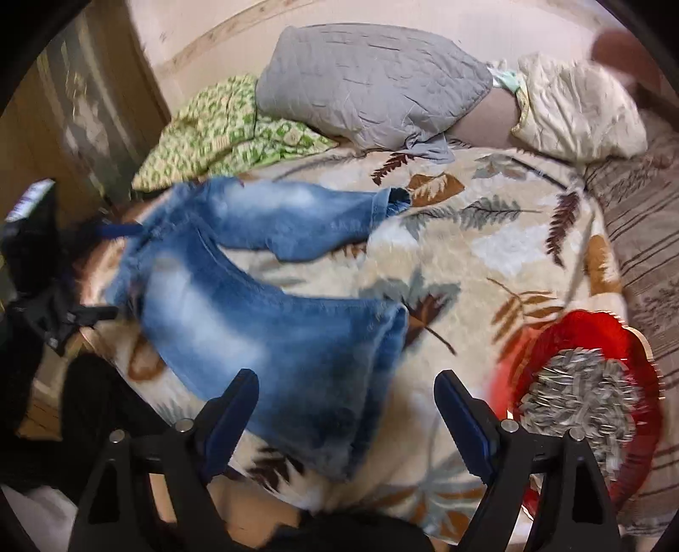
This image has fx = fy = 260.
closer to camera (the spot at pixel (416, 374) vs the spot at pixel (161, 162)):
spot at pixel (416, 374)
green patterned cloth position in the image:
(221, 132)
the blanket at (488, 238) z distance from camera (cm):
31.0
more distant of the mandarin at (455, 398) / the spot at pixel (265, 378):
no mandarin in this image
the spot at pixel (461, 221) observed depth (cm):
33.3
